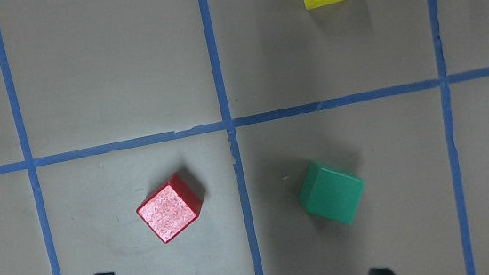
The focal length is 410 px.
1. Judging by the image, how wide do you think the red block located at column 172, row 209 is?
6.0 centimeters
